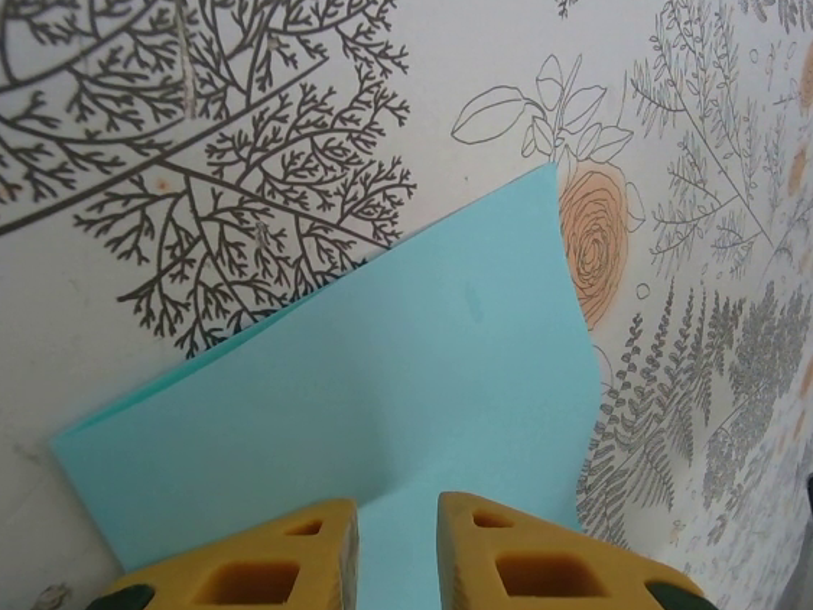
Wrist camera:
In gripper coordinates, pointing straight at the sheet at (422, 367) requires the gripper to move up.
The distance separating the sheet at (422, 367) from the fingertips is 0.026 m.
